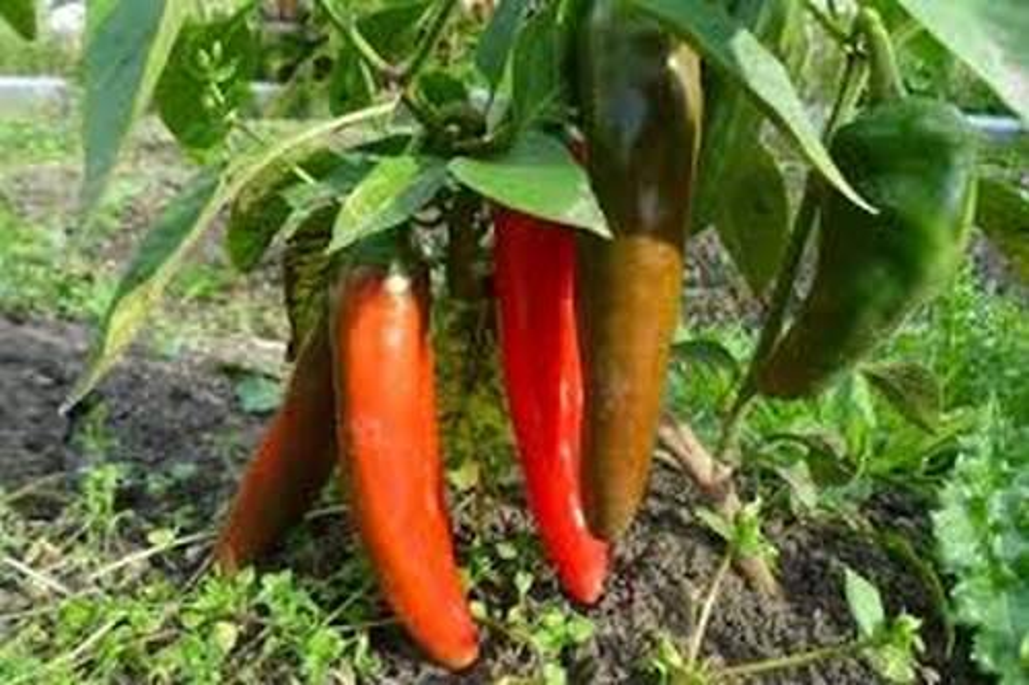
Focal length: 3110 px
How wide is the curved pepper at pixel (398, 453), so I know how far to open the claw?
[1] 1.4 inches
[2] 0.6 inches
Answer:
1
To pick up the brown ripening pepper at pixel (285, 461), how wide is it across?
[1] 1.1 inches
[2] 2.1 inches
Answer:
1
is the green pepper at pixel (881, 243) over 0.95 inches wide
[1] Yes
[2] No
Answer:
1
